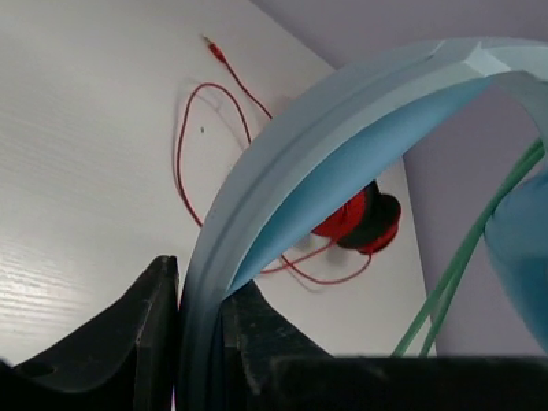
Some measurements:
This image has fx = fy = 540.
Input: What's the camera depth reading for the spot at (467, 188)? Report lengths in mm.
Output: 860 mm from the camera.
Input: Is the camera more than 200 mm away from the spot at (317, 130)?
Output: No
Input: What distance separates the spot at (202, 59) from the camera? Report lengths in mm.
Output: I'd say 555 mm.
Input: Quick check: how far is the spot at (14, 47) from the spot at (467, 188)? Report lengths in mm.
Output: I get 694 mm.
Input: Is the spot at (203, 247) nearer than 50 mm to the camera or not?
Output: No
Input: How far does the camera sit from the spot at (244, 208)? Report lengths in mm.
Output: The depth is 110 mm.
